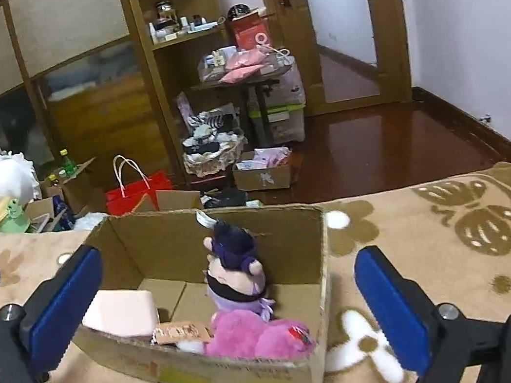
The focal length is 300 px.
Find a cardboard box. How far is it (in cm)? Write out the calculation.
Location: (277, 177)
Opposite edges: (234, 178), (291, 176)
Apparent span = √((291 − 234)² + (178 − 176)²) = 57 px
True span ≈ 24.2 cm
Distance = focal length × true span / apparent span = 300 × 24.2 / 57 = 127.4 cm
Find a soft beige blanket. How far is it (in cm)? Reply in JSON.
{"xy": [483, 219], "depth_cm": 27.9}
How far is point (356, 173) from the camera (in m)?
1.293
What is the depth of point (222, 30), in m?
1.398
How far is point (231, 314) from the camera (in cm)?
25.1
